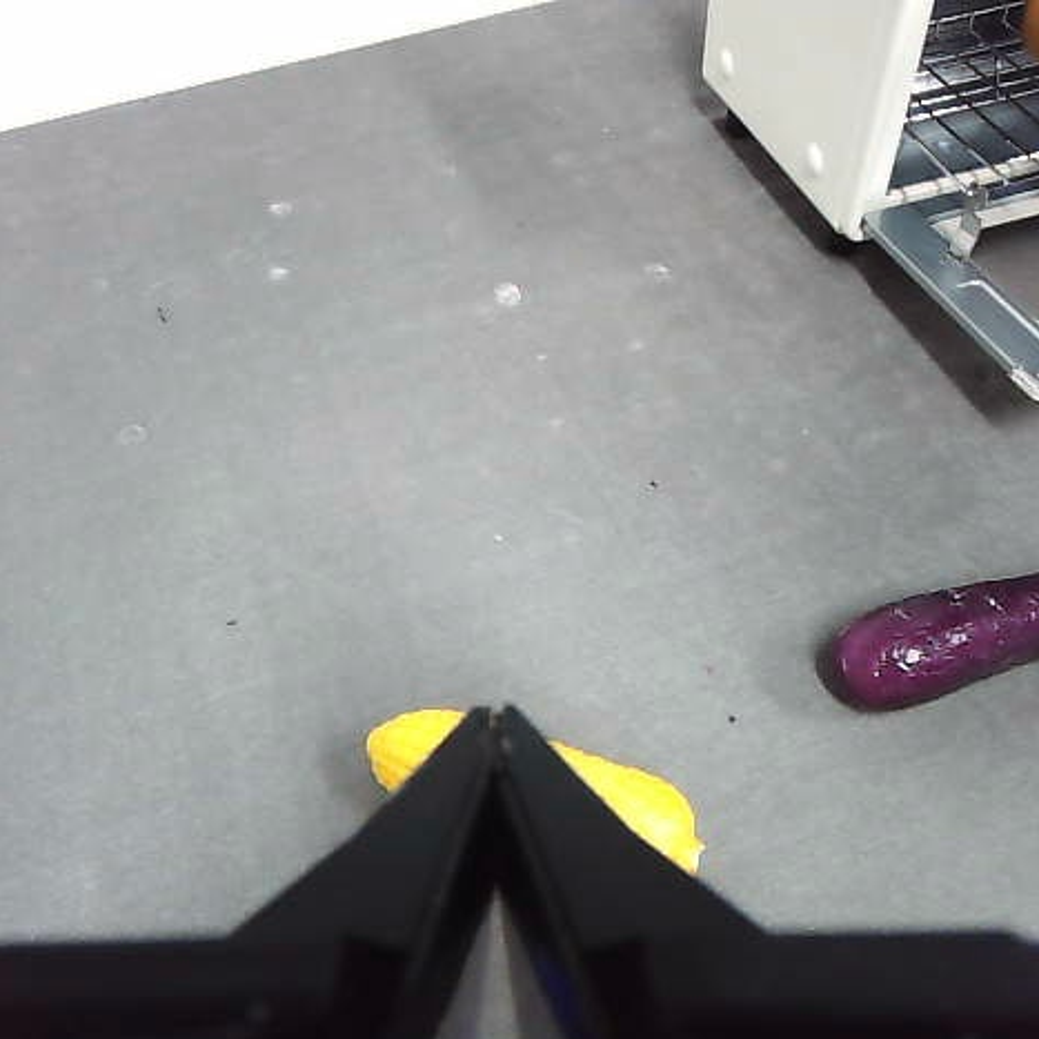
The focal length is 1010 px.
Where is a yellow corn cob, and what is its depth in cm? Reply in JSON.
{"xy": [641, 799], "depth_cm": 36.8}
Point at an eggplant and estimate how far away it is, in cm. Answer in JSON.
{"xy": [924, 646], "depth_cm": 40.2}
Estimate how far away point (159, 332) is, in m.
0.609
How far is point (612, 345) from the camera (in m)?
0.575
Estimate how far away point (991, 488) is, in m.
0.492
